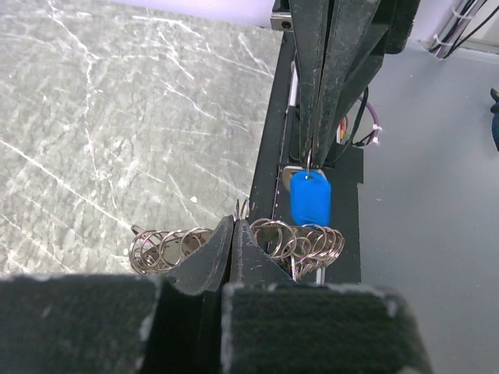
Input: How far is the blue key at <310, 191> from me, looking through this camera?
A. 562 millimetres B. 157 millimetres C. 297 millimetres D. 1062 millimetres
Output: B
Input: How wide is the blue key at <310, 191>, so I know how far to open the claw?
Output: 21 millimetres.
